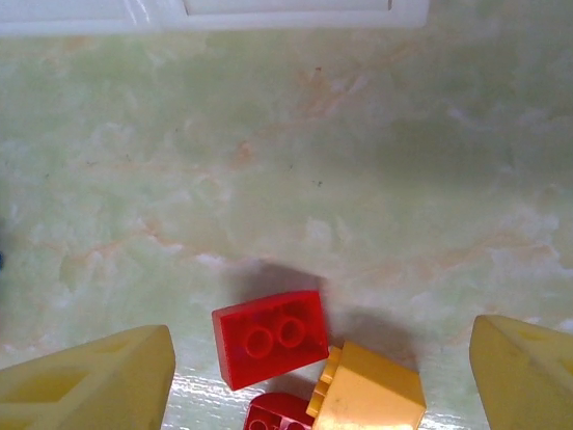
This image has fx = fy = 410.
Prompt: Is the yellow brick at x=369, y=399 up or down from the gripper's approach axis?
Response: Down

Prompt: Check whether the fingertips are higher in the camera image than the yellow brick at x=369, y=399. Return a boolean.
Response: True

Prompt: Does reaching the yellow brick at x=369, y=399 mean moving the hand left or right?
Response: Right

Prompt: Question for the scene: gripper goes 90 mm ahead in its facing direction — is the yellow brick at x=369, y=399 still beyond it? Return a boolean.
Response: False

